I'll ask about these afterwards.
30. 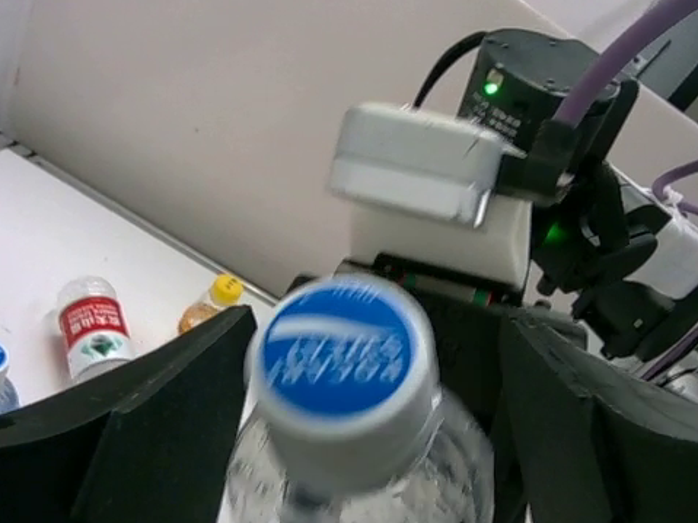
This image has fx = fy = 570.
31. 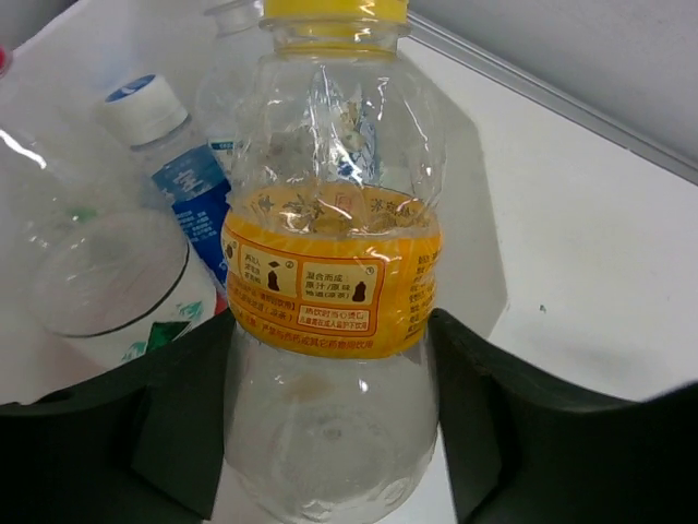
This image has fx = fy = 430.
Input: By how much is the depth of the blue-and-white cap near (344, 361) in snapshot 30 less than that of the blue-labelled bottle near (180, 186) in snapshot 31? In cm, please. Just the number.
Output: 11
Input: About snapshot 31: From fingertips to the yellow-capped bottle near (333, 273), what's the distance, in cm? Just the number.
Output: 5
